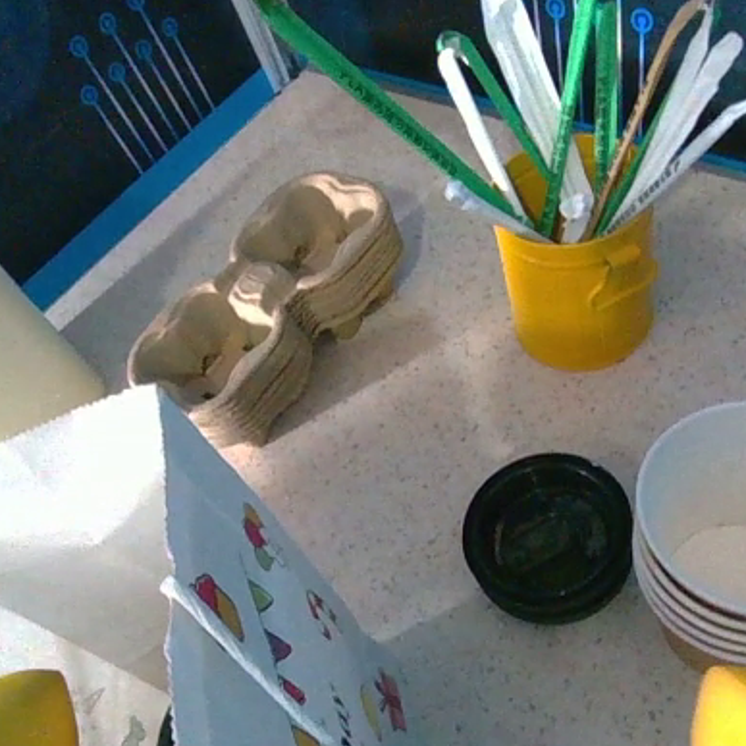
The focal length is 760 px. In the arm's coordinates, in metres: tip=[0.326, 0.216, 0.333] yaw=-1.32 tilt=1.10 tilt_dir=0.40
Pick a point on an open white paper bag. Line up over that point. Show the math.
Open white paper bag: pixel (60, 517)
Spot straight below the gripper: below the picture
Offset right in the picture ≈ -0.135 m
Offset up in the picture ≈ 0.094 m
Picture right, in the arm's axes = (cos(yaw), sin(yaw)) = (cos(-1.32), sin(-1.32)) = (0.248, -0.969)
Picture up, in the arm's axes = (-sin(yaw), cos(yaw)) = (0.969, 0.248)
Move = offset right * picture right + offset up * picture up = -0.135 * (0.248, -0.969) + 0.094 * (0.969, 0.248) = (0.058, 0.154) m
New position = tip + move = (0.326, 0.216) + (0.058, 0.154) = (0.384, 0.370) m
Distance to move = sqrt(0.058^2 + 0.154^2) = 0.165 m
Lined up to begin with (within 0.02 m)? 0.165 >= 0.02, so no
